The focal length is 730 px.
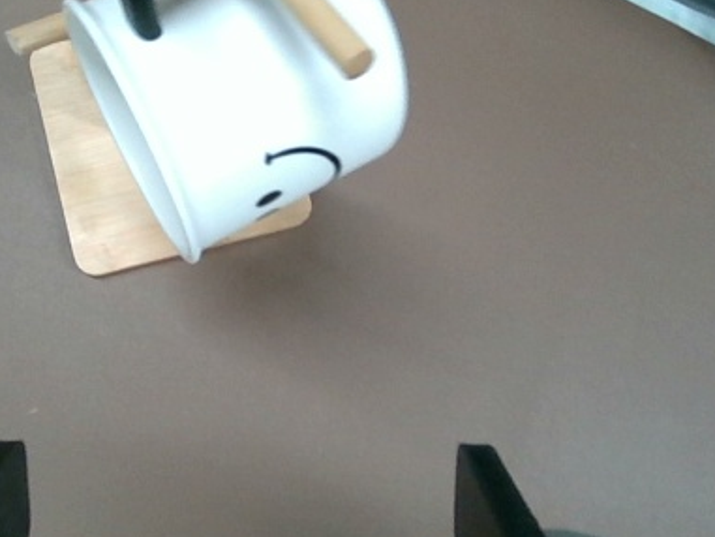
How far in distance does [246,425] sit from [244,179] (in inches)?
11.66

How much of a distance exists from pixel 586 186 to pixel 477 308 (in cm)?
12.9

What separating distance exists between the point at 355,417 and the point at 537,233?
0.189 m

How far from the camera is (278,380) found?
1.602ft

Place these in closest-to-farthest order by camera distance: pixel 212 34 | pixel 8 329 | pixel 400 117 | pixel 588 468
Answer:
pixel 212 34
pixel 400 117
pixel 8 329
pixel 588 468

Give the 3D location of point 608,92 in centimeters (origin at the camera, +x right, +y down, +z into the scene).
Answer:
(19.4, -13.7, 57.5)

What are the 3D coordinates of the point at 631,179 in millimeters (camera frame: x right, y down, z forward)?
(207, -69, 571)

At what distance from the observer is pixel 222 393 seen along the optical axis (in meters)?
0.478

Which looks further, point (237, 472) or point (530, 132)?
point (530, 132)

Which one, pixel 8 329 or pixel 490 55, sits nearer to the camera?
pixel 8 329

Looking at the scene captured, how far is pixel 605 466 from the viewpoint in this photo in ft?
1.766

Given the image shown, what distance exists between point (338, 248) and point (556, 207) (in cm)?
16.9

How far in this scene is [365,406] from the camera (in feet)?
1.643

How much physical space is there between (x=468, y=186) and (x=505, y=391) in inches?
5.78

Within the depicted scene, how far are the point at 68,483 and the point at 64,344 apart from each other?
86 mm

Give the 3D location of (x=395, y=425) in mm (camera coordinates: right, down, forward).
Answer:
(24, 105, 504)

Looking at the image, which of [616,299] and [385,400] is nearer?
[385,400]

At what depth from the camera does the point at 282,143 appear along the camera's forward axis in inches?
8.52

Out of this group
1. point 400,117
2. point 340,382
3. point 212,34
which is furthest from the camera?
point 340,382

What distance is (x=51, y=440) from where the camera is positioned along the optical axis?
449 millimetres

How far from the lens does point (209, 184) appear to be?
21.1 centimetres

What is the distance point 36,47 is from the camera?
0.830 feet

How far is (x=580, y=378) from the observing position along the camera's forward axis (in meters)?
0.542
